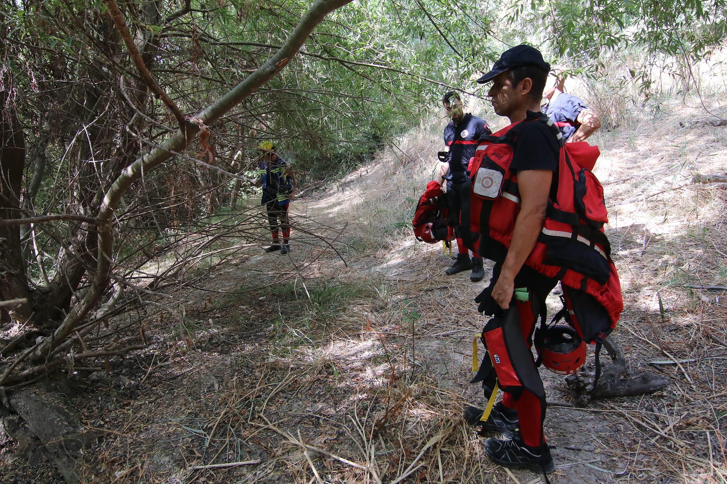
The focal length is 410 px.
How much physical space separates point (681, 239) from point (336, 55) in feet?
12.5

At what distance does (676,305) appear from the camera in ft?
10.1

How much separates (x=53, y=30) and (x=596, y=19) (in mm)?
4140

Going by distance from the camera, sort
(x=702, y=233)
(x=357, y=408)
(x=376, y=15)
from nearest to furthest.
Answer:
(x=357, y=408) → (x=702, y=233) → (x=376, y=15)

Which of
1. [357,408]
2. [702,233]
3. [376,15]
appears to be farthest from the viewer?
[376,15]

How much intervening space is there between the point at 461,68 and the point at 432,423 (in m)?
3.08

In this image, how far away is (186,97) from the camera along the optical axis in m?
3.37

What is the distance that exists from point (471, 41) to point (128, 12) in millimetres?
2680

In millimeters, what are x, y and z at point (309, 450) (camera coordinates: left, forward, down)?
(289, 2189, 1113)

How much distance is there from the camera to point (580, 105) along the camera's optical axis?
3674 mm

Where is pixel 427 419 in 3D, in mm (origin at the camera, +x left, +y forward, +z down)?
(-360, 2299, 994)

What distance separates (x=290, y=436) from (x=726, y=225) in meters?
4.41

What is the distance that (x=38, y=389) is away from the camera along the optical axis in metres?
2.65

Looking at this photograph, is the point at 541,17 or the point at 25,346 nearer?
the point at 25,346

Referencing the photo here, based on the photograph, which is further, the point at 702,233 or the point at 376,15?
the point at 376,15

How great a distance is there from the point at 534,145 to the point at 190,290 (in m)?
3.94

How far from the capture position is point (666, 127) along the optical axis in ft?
21.5

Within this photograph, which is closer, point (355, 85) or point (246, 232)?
point (246, 232)

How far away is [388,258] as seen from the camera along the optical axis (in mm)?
5633

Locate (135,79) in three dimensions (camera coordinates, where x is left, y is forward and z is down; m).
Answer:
(1.51, 2.73, -1.08)

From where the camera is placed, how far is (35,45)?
103 inches

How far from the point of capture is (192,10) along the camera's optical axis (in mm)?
2709

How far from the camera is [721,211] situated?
4133 mm
